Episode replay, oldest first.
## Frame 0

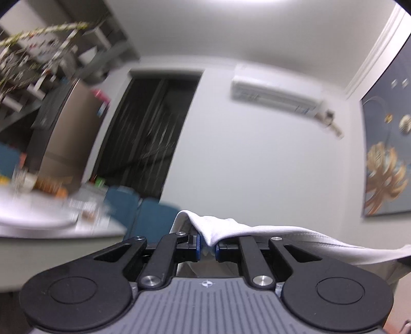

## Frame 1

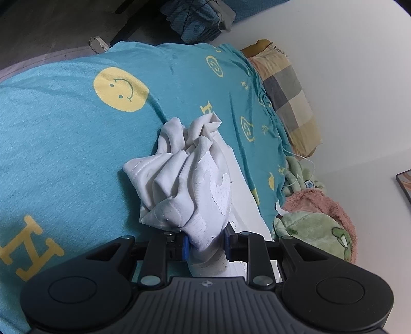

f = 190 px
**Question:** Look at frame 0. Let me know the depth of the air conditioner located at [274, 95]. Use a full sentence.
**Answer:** The distance from the camera to the air conditioner located at [274, 95] is 149 cm.

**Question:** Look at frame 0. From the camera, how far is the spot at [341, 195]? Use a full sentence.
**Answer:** The camera is separated from the spot at [341, 195] by 135 cm.

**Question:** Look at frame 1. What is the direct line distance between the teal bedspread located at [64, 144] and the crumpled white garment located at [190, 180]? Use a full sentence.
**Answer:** Measured in 3D, the distance from the teal bedspread located at [64, 144] to the crumpled white garment located at [190, 180] is 12 cm.

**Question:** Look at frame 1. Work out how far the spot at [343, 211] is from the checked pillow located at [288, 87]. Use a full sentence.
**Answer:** The direct distance between the spot at [343, 211] and the checked pillow located at [288, 87] works out to 72 cm.

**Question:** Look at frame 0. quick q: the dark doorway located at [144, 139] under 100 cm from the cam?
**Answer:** no

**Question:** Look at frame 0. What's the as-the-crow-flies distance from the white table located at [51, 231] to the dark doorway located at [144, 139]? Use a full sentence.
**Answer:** The dark doorway located at [144, 139] lies at a distance from the white table located at [51, 231] of about 154 cm.

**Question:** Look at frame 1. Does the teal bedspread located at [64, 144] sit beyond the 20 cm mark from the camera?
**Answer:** no

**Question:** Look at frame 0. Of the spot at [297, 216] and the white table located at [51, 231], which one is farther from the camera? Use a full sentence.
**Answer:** Of the pair the white table located at [51, 231] and the spot at [297, 216], the one farther out is the spot at [297, 216].

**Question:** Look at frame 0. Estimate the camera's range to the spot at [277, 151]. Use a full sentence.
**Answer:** Along the camera's viewing axis, the spot at [277, 151] is 152 cm out.

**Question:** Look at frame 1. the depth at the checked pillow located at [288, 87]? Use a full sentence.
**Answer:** Along the camera's viewing axis, the checked pillow located at [288, 87] is 93 cm out.

